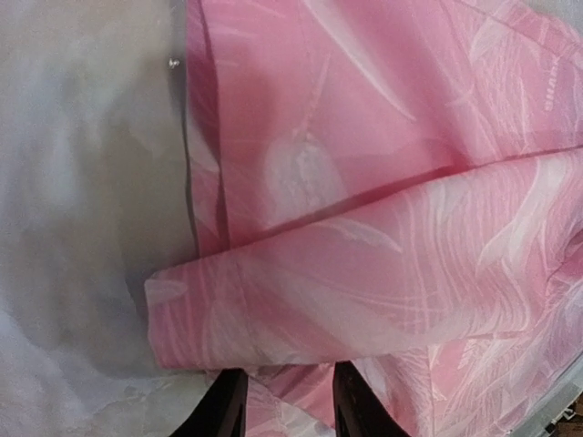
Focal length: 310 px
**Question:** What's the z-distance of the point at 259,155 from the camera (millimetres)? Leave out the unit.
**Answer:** 74

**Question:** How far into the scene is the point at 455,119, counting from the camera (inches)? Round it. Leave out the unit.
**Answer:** 3

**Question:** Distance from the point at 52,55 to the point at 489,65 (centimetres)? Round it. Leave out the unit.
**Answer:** 13

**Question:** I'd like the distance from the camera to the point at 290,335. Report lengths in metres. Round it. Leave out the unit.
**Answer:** 0.07

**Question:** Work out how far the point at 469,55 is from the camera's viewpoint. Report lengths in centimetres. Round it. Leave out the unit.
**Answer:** 8

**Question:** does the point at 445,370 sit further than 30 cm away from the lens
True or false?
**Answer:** False

